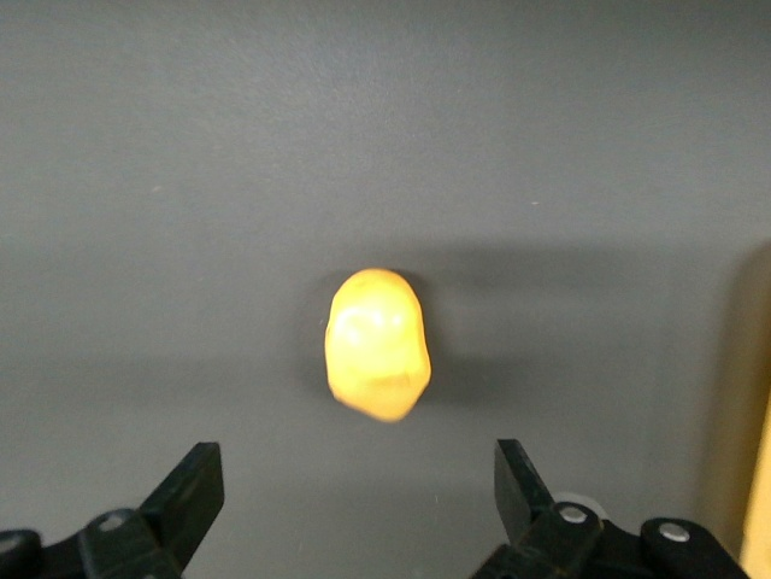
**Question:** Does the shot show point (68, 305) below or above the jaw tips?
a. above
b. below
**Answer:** a. above

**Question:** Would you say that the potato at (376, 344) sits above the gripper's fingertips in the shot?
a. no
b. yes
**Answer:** b. yes

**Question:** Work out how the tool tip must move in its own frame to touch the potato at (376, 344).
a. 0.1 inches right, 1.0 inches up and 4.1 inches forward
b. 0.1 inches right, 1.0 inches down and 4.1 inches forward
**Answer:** a. 0.1 inches right, 1.0 inches up and 4.1 inches forward

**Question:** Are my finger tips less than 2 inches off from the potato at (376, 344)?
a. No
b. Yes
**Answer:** a. No

